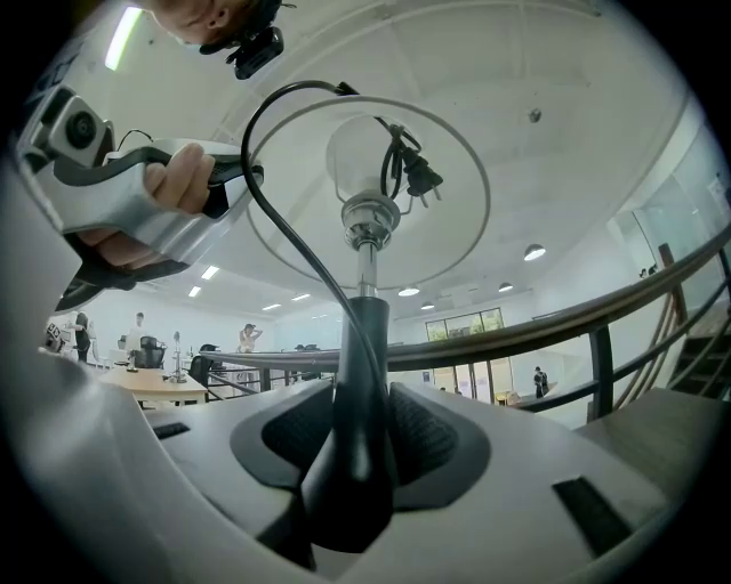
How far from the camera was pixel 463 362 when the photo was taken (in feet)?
1.280

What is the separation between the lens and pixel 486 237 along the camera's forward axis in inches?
144.10

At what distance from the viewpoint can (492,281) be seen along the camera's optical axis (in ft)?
17.270

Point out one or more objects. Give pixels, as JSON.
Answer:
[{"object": "bulb", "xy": [363, 165]}, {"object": "black cord", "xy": [267, 205]}]

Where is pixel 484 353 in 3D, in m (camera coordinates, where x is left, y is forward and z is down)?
(-0.295, 0.368, 0.152)

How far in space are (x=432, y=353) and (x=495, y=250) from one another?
5086 mm

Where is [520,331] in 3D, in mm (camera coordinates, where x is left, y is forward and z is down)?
(-379, 337, 97)

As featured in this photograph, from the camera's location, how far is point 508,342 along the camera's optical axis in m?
0.344

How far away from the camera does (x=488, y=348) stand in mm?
364

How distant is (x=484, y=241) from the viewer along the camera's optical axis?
3767 millimetres

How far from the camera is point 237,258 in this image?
2042 mm

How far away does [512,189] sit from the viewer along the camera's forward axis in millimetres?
2435
